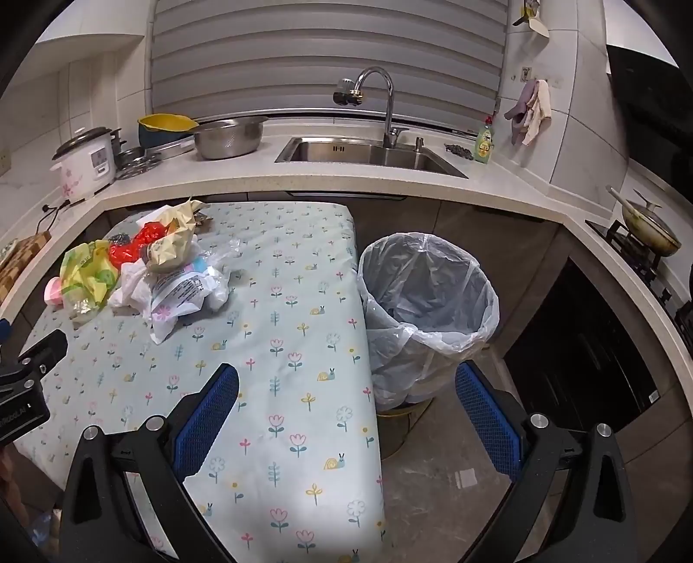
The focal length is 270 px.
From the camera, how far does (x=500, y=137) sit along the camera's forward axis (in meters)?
0.980

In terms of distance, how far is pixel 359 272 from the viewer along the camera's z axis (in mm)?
403

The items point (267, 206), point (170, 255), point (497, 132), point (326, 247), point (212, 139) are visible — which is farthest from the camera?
point (497, 132)

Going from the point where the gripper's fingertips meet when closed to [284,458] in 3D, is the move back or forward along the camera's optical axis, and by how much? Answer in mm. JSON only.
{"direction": "forward", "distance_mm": 80}

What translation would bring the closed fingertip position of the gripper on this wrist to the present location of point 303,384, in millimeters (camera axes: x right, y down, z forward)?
(-48, 63, 143)

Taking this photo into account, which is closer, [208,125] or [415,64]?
[208,125]

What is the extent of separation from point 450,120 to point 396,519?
64.96 inches

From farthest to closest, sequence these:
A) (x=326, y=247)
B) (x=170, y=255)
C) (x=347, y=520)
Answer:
(x=326, y=247) > (x=170, y=255) > (x=347, y=520)

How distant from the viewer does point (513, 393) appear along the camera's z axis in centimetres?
97.1

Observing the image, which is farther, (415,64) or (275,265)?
(415,64)

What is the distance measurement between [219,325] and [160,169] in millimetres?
732

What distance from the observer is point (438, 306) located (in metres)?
0.565

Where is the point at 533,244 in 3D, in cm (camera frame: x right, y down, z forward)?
(65.1, -16.5, 77.0)

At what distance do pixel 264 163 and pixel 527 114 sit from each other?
100.5cm

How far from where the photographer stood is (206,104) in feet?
2.829

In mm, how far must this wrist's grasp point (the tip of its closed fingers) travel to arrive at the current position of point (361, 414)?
149

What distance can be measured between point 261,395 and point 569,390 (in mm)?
990

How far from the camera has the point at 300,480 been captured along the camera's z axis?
0.195 meters

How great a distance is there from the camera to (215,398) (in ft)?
0.286

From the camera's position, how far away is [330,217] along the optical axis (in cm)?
55.6

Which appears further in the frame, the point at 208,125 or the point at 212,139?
the point at 208,125

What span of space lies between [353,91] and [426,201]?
432 mm

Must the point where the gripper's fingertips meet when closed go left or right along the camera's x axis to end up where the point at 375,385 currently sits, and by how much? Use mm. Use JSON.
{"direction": "right", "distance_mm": 40}

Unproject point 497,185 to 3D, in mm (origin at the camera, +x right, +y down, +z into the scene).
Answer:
(477, -338, 717)

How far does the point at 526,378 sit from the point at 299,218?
42.01 inches

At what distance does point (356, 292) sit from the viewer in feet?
1.272

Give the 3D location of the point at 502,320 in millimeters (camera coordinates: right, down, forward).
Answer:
(679, 128, 1040)
